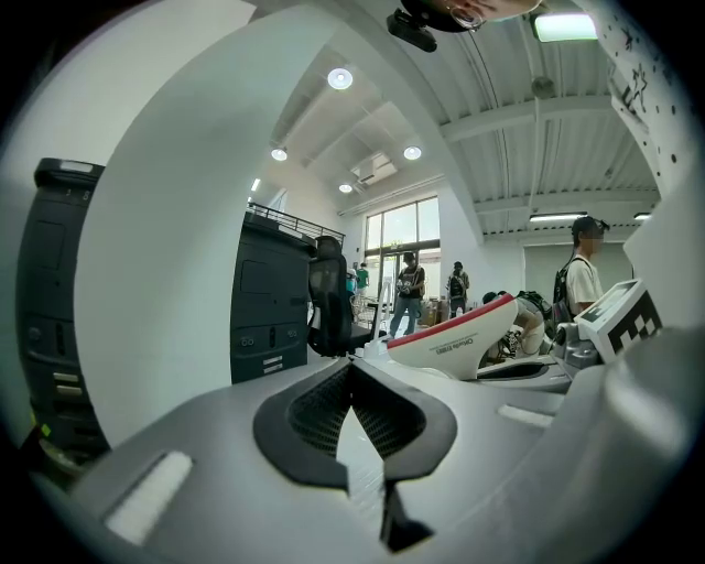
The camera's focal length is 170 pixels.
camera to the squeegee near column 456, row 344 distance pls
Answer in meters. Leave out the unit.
0.15
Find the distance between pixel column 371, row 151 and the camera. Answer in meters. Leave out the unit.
4.64
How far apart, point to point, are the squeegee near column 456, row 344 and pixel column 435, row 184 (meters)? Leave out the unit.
6.24
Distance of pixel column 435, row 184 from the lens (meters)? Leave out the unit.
4.78
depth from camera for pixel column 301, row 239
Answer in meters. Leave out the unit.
0.72
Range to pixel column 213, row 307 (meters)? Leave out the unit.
0.16
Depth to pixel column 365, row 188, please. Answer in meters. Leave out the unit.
6.41
